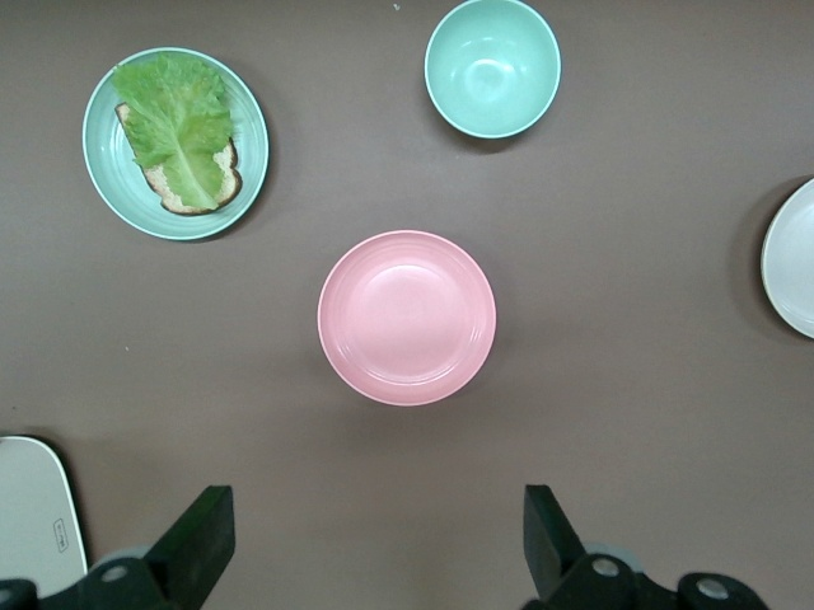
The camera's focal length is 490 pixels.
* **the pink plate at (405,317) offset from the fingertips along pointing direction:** 40.9 cm
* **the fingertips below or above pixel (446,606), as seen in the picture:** above
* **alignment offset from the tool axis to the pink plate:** right: 0.3 cm, up: 1.9 cm
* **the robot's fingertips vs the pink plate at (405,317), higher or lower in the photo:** lower
